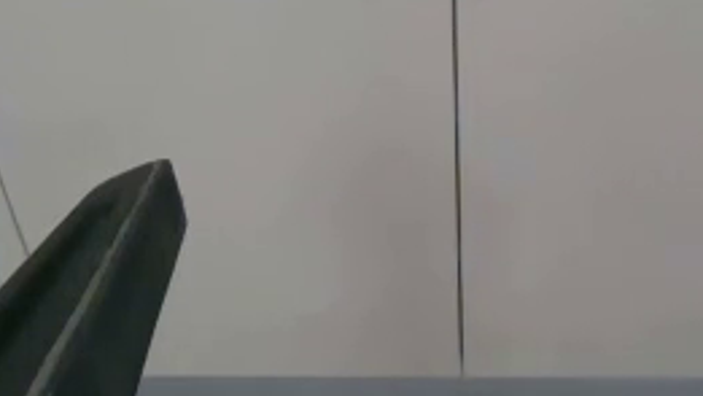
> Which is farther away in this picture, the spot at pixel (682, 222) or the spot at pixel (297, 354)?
Of the spot at pixel (682, 222) and the spot at pixel (297, 354), the more remote from the camera is the spot at pixel (297, 354).
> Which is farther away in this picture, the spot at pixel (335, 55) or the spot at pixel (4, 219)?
Of the spot at pixel (335, 55) and the spot at pixel (4, 219), the more remote from the camera is the spot at pixel (4, 219).
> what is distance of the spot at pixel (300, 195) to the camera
The camera sees the spot at pixel (300, 195) at a depth of 31.9in.
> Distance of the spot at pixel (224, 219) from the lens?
Relative to the camera, the spot at pixel (224, 219) sits at a depth of 32.9in.
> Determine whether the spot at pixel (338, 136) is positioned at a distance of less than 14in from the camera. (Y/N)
N.
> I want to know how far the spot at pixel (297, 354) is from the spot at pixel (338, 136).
Measured point to point, the spot at pixel (297, 354) and the spot at pixel (338, 136) are 10.8in apart.
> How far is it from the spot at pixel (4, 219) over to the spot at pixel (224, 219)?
The distance separating the spot at pixel (4, 219) and the spot at pixel (224, 219) is roughly 8.4in.
